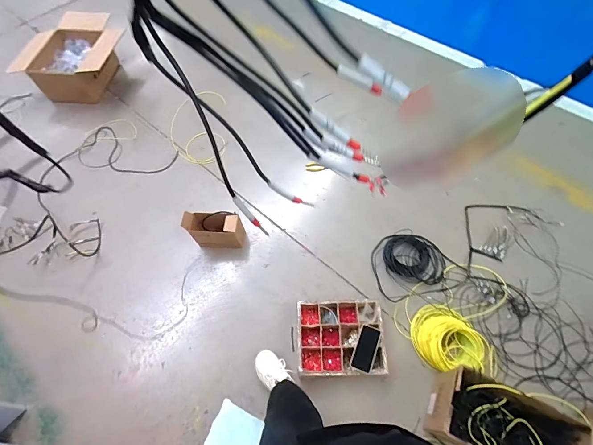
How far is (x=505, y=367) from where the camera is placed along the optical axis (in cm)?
122.8

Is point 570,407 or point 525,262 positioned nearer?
point 570,407

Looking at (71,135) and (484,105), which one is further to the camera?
(71,135)

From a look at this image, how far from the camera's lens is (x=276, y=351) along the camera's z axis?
4.261 feet

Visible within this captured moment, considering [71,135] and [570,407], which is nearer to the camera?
[570,407]

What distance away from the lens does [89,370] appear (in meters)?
1.310

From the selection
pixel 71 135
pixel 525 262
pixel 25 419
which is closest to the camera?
pixel 25 419

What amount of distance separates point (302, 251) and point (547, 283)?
1052 mm

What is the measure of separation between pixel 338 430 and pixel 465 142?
1.489 meters

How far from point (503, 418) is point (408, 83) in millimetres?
1609

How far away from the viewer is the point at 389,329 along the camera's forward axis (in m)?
1.301

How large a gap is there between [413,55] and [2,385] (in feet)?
7.829

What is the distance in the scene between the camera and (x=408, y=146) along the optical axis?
1825 millimetres

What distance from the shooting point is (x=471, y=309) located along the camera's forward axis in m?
1.327

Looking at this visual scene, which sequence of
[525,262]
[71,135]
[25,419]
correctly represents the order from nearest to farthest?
[25,419] < [525,262] < [71,135]

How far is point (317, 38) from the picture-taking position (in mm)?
1946

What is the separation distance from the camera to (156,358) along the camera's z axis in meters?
1.305

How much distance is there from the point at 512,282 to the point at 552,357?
305 mm

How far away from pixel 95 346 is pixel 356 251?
1165 mm

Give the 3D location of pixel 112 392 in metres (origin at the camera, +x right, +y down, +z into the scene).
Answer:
(-0.716, 0.662, 1.268)

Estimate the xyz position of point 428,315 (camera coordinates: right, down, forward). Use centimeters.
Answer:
(53.5, 37.6, 132.3)

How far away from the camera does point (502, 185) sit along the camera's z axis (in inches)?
61.07

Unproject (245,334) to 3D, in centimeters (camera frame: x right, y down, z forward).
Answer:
(-21.0, 45.7, 132.7)
